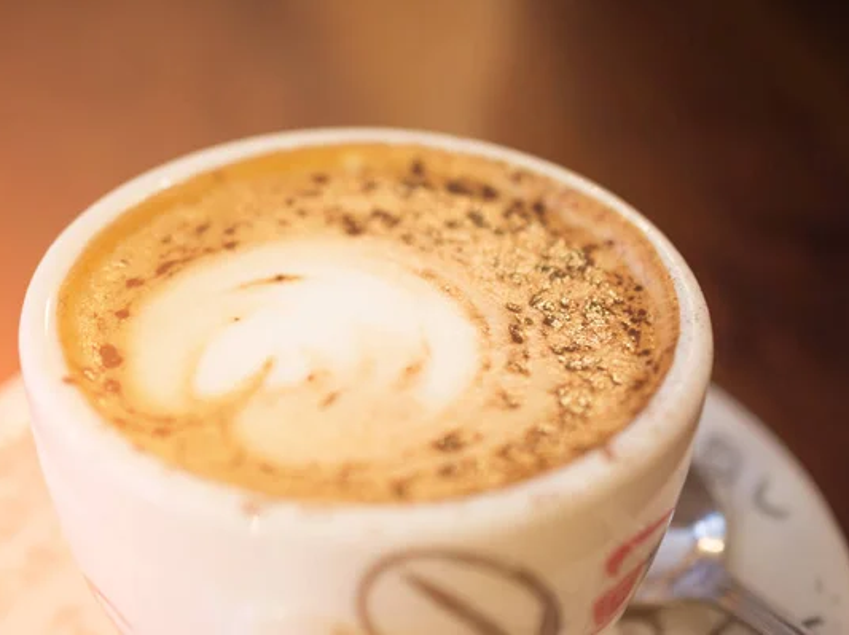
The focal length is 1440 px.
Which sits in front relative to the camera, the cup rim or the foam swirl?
cup rim
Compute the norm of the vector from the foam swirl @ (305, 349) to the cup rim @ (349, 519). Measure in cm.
3.7
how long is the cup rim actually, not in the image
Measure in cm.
8.6
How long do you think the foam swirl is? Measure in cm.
4.9
